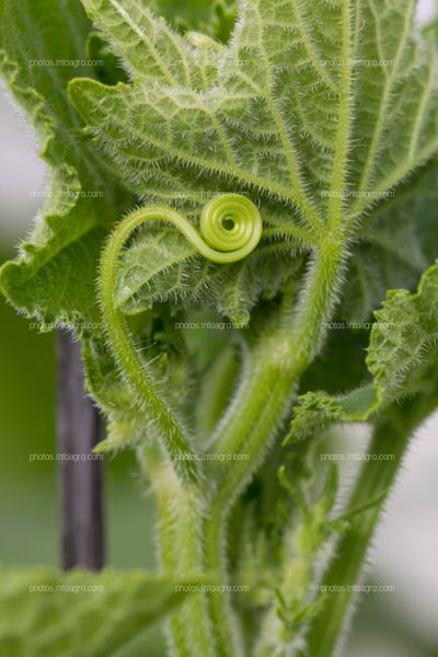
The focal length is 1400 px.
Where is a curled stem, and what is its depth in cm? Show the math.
Position in the image: (212, 244)
Edge pixels: (175, 468), (212, 198)
Apparent size = √((212 − 175)² + (468 − 198)²) = 273 px
True size ≈ 7.4 cm
Depth = focal length × true size / apparent size = 1400 × 7.4 / 273 = 37.9 cm
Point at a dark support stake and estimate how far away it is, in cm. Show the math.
Position in the image: (78, 472)
Edge pixels: (69, 334), (89, 568)
Apparent size = √((89 − 69)² + (568 − 334)²) = 235 px
True size ≈ 7.5 cm
Depth = focal length × true size / apparent size = 1400 × 7.5 / 235 = 44.7 cm
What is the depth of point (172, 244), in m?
0.39
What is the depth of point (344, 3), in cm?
38.6
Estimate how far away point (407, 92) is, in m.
0.42
